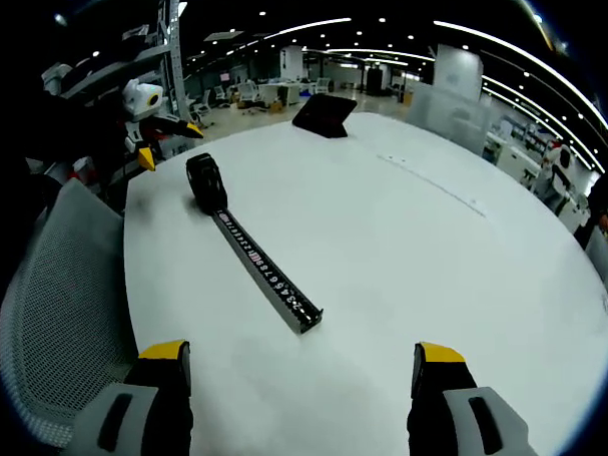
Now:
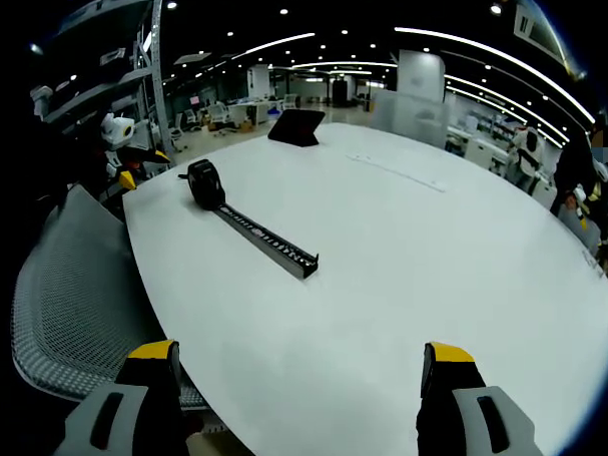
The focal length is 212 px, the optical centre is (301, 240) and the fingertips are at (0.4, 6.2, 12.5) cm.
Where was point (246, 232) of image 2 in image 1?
[243, 253]
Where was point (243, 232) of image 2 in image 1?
[240, 252]
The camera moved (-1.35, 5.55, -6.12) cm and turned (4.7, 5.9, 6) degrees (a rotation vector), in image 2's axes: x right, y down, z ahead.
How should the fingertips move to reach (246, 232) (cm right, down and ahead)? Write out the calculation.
Same point in image 1: (243, 253)
Lens distortion: small
With the camera's turn undone = (243, 253) rotated by (-4.7, -5.9, -6) degrees = (221, 279)
Parallax in y = 279 − 232 = 47 px
Pixels from centre = 279 − 240 = 39 px
Depth = (focal length × move down − pixels from centre × move ahead) ÷ parallax = (212 × 5.55 − 39 × (-6.12)) ÷ 47 = (1176.6 − (-238.68)) ÷ 47 = 1415.28 ÷ 47 = 30.1 cm
Right of the camera = (x − centre x) × depth ÷ focal length = (246 − 301) × 30.1 ÷ 212 = -7.8 cm
Down from the camera = (y − centre y) × depth ÷ focal length = (232 − 240) × 30.1 ÷ 212 = -1.1 cm
From the fingertips = (right, down, depth) − fingertips = (-7.8, -1.1, 30.1) − (0.4, 6.2, 12.5) = (-8.2, -7.3, 17.6) cm
Between the fingers? no
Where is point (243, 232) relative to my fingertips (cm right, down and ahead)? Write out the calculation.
Same point in image 1: (240, 252)
Lens distortion: small
With the camera's turn undone = (240, 252) rotated by (-4.7, -5.9, -6) degrees = (217, 278)
Parallax in y = 278 − 232 = 46 px
Pixels from centre = 278 − 240 = 38 px
Depth = (focal length × move down − pixels from centre × move ahead) ÷ parallax = (212 × 5.55 − 38 × (-6.12)) ÷ 46 = (1176.6 − (-232.56)) ÷ 46 = 1409.16 ÷ 46 = 30.6 cm
Right of the camera = (x − centre x) × depth ÷ focal length = (243 − 301) × 30.6 ÷ 212 = -8.4 cm
Down from the camera = (y − centre y) × depth ÷ focal length = (232 − 240) × 30.6 ÷ 212 = -1.2 cm
From the fingertips = (right, down, depth) − fingertips = (-8.4, -1.2, 30.6) − (0.4, 6.2, 12.5) = (-8.8, -7.4, 18.1) cm
Between the fingers? no
